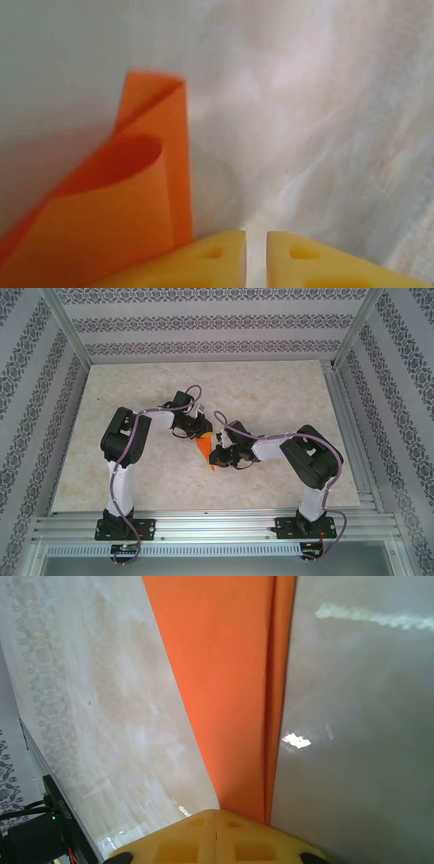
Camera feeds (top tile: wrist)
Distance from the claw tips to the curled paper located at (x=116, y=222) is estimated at 0.038m.
